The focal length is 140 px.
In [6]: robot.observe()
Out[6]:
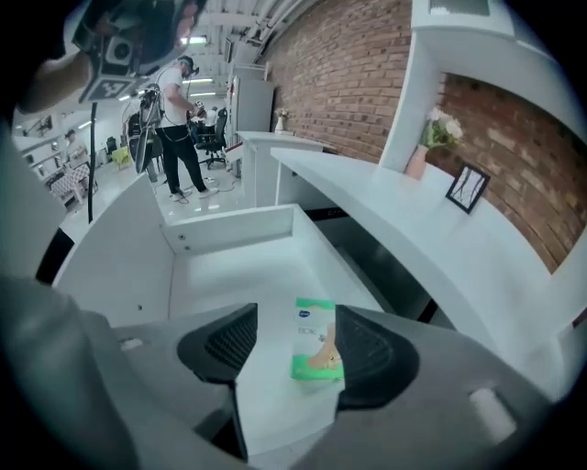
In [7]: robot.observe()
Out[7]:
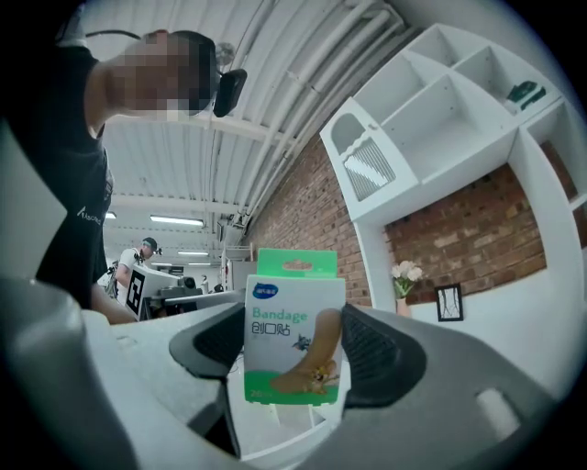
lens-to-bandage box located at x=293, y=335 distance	92 mm
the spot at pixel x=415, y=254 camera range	595 mm
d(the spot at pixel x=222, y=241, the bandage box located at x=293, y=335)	5109 mm
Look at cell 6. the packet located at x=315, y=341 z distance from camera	192 mm
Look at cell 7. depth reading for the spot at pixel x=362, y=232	586 mm
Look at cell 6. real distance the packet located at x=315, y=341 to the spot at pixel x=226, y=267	219 mm
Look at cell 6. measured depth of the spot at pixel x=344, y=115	791 mm
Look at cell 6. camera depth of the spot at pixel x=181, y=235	240 mm
